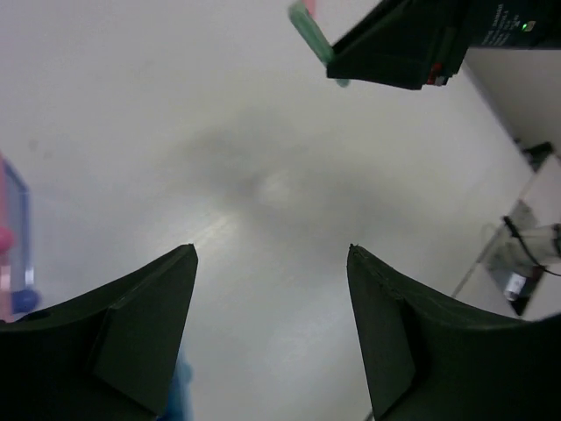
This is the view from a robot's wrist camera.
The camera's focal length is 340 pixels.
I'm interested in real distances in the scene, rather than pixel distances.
Measure the spot at pixel (x=245, y=295) to the spot at pixel (x=498, y=292), straight line. No need to be exact.
18 inches
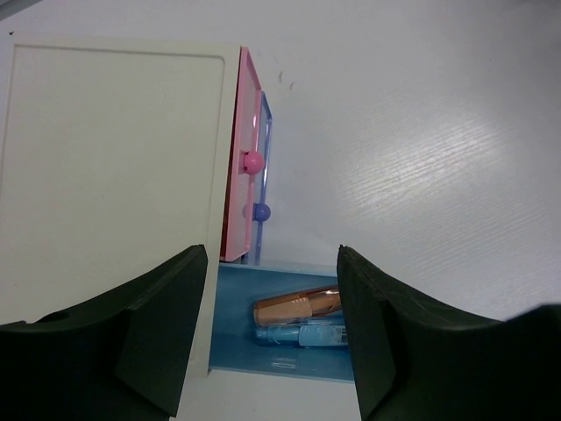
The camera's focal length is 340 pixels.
Measure the spot at pixel (x=503, y=33) to the spot at pixel (x=2, y=289), straight line. No need to be exact.
21 inches
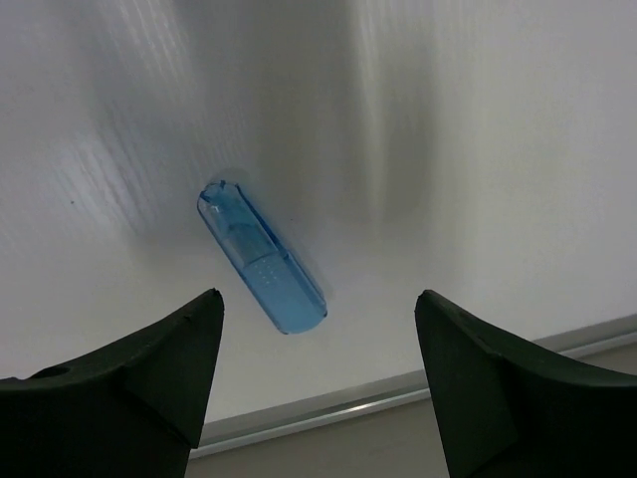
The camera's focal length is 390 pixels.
Measure the spot at pixel (x=369, y=461) to the spot at pixel (x=183, y=416), straight line. No need to be exact.
9 inches
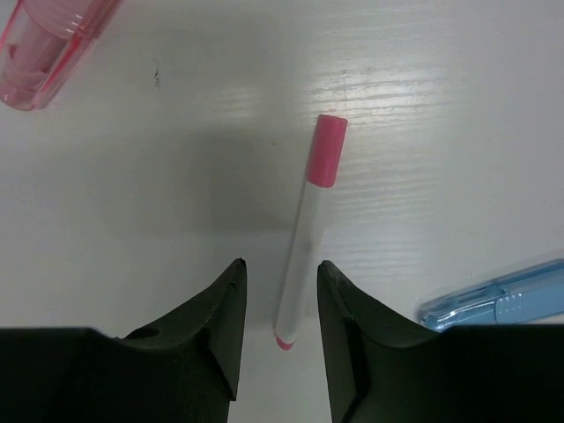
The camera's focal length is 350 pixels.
Measure the spot at pixel (x=351, y=380) to the spot at pixel (x=235, y=352), straight line. No need to be exact.
2 inches
